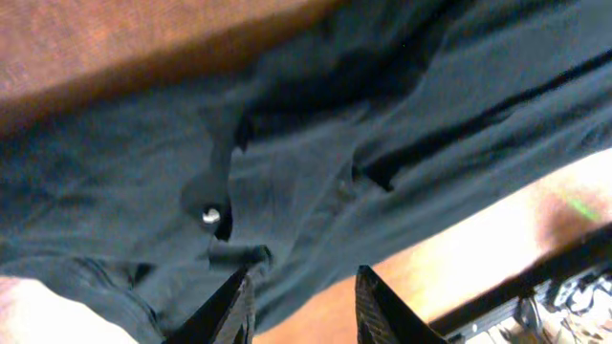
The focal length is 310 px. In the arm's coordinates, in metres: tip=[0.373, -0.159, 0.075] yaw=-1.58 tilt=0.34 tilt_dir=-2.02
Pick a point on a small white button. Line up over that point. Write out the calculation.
Small white button: at (211, 215)
Where the gripper would land: (264, 172)
Gap right in the image ≈ -0.027 m
Gap up in the image ≈ -0.025 m
Image right, in the arm's axes = (cos(yaw), sin(yaw)) = (cos(-1.58), sin(-1.58)) = (-0.009, -1.000)
Image up, in the arm's axes = (-sin(yaw), cos(yaw)) = (1.000, -0.009)
Move = gap right * image right + gap up * image up = -0.027 * (-0.009, -1.000) + (-0.025) * (1.000, -0.009) = (-0.025, 0.027) m
Target = tip + move = (0.373, -0.159) + (-0.025, 0.027) = (0.348, -0.132) m
Length of the move = sqrt((-0.025)^2 + 0.027^2) = 0.037 m
Lined up already (within 0.02 m)? 0.037 >= 0.02, so no
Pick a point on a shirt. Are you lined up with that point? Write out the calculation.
Shirt: at (316, 143)
Where the gripper would land: (264, 172)
Gap right in the image ≈ 0.027 m
Gap up in the image ≈ 0.009 m
Image right, in the arm's axes = (cos(yaw), sin(yaw)) = (cos(-1.58), sin(-1.58)) = (-0.009, -1.000)
Image up, in the arm's axes = (-sin(yaw), cos(yaw)) = (1.000, -0.009)
Move = gap right * image right + gap up * image up = 0.027 * (-0.009, -1.000) + 0.009 * (1.000, -0.009) = (0.009, -0.027) m
Target = tip + move = (0.373, -0.159) + (0.009, -0.027) = (0.382, -0.186) m
Length of the move = sqrt(0.009^2 + (-0.027)^2) = 0.028 m
Lined up (within 0.02 m)? 0.028 >= 0.02, so no
